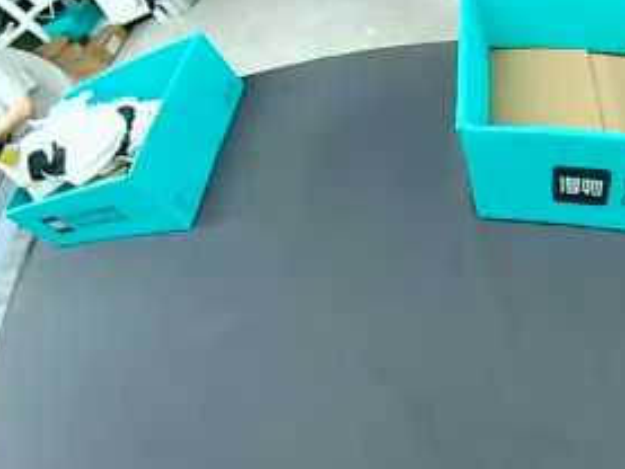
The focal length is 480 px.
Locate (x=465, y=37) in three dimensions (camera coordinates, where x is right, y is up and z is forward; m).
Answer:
(0.160, 0.221, 0.462)

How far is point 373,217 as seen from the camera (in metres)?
0.554

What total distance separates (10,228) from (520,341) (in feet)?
3.667

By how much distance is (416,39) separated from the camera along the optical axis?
1.959 m

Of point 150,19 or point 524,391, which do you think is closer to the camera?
point 524,391

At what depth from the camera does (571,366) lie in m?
0.381

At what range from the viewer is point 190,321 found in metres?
0.592

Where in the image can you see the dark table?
[443,397]

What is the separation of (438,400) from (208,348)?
0.942ft

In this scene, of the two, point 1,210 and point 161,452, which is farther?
point 1,210

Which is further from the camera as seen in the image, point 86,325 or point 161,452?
point 86,325

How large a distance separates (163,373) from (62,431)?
0.225 meters

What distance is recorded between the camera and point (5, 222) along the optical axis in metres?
1.244

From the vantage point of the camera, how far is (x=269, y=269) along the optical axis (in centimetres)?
57.9

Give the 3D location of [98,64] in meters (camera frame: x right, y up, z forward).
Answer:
(-1.564, 1.392, 3.208)

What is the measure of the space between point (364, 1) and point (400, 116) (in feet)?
6.543

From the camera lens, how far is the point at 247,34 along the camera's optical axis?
2.557m

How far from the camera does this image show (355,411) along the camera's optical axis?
0.443 m
